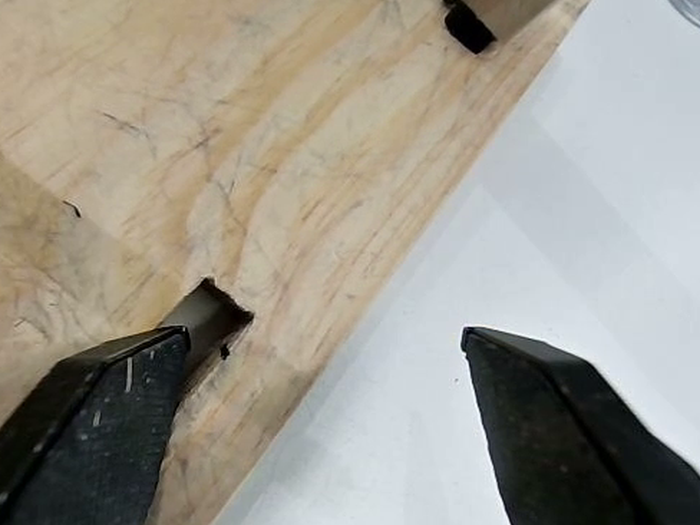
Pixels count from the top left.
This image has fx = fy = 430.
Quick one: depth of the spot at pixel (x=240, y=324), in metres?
About 0.103 m.
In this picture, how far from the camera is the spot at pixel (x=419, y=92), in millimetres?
About 141 mm.
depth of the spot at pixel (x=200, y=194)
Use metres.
About 0.111 m.
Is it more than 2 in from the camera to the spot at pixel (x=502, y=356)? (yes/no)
Yes.
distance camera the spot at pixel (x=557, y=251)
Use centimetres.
About 17.0 cm.
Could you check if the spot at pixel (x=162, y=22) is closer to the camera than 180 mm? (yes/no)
Yes.
